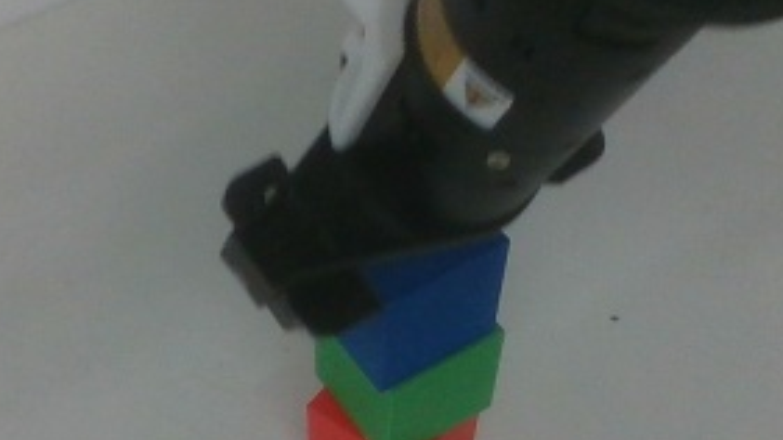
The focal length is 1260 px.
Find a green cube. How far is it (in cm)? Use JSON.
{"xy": [408, 413], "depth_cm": 45.8}
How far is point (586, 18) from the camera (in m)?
0.258
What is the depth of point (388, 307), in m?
0.397
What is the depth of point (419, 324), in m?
0.414
